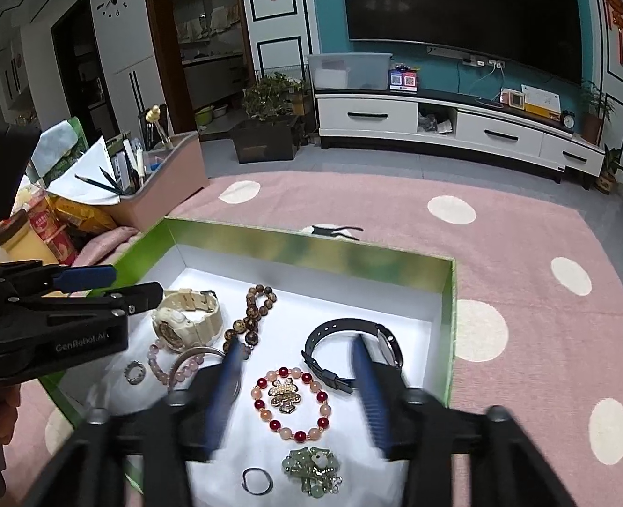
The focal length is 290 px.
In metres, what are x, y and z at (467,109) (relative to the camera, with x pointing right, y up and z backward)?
(0.905, 0.838, -1.336)

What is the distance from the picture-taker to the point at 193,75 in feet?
8.022

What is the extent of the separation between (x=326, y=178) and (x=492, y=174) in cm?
148.1

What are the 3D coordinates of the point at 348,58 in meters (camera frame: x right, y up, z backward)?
(0.218, 1.110, -1.359)

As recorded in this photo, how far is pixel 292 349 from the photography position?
225 millimetres

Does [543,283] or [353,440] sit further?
[543,283]

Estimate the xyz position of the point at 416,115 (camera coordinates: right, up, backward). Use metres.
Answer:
(0.613, 0.806, -1.465)

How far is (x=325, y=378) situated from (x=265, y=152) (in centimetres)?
168.4

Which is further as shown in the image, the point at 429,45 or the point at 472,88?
the point at 472,88

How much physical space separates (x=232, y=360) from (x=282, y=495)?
0.386 ft

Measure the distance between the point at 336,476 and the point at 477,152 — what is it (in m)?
1.857

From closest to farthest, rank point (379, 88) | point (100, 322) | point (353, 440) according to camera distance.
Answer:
point (100, 322) < point (353, 440) < point (379, 88)

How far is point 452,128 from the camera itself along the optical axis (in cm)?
148.5

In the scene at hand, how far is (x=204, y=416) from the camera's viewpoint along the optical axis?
0.069 metres

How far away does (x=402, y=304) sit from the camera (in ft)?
0.751

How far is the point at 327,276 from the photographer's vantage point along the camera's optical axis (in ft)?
0.786

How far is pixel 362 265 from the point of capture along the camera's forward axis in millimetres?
219

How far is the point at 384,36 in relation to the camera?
139.1cm

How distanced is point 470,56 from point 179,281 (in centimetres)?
203.4

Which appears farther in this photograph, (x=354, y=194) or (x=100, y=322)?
(x=354, y=194)

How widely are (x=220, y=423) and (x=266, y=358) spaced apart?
148 millimetres

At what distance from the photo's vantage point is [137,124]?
2.296m

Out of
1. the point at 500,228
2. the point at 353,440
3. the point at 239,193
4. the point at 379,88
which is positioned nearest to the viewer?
the point at 353,440
